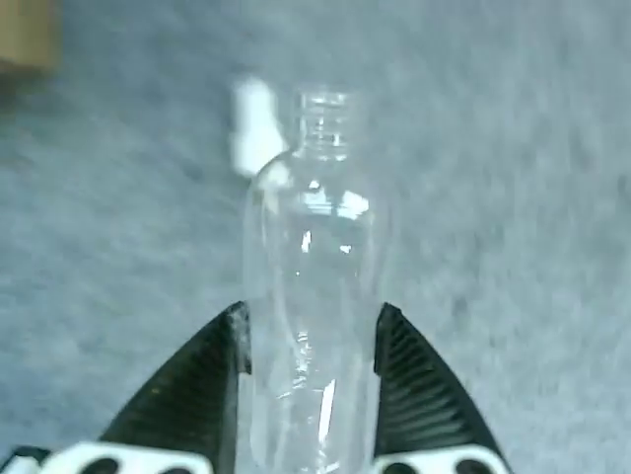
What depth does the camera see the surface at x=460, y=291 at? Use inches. About 10 inches
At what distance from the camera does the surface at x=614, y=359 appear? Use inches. About 10 inches
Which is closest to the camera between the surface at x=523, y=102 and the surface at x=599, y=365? The surface at x=523, y=102
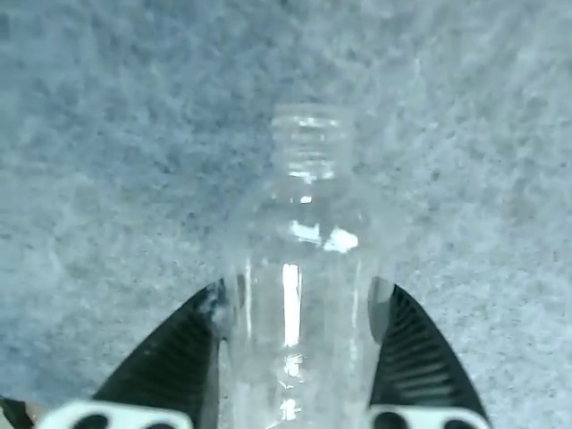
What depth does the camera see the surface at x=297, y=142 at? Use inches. About 5 inches
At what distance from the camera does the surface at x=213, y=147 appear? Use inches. About 5 inches
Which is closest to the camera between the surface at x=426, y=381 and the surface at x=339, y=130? The surface at x=426, y=381
